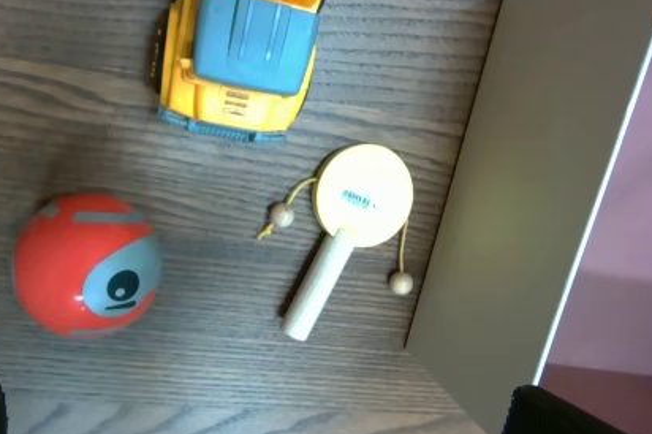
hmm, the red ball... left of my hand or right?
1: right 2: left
2

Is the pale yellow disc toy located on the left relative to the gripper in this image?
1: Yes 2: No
2

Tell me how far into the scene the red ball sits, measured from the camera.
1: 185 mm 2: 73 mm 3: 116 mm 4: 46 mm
1

